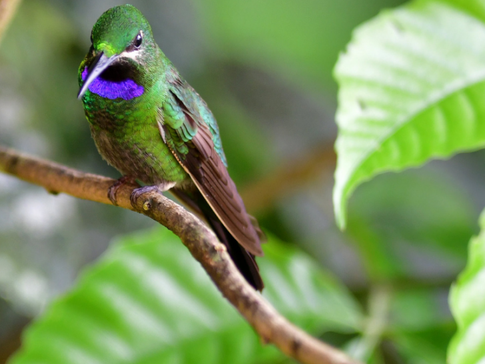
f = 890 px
width check, the green hummingbird located at x=162, y=131 vs 0.05 m: is it wider
=> no
Camera distance of the green hummingbird located at x=162, y=131?
=> 0.261 m
